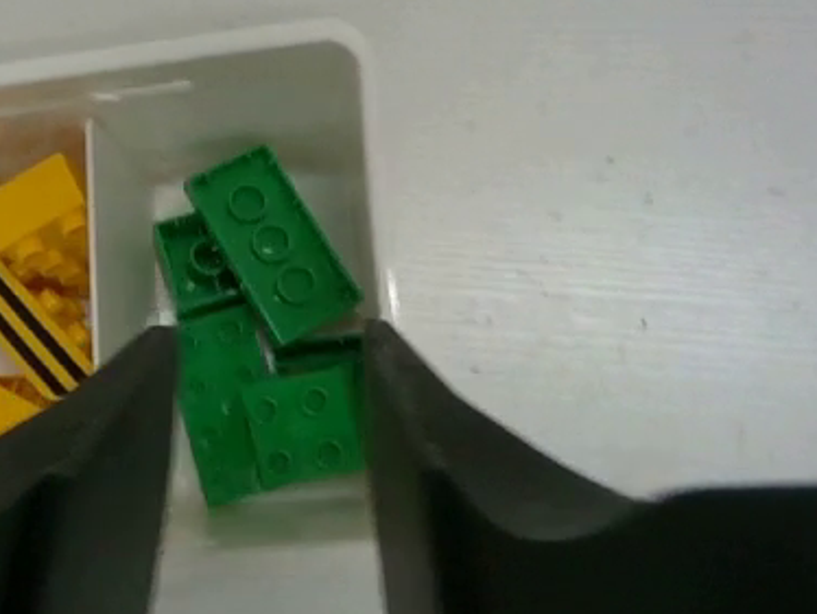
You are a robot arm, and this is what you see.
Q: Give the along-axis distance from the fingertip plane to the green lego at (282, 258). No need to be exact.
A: It's 10 centimetres.
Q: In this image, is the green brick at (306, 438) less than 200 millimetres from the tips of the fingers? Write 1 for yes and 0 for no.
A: 1
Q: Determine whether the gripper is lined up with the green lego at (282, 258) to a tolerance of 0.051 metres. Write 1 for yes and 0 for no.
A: 0
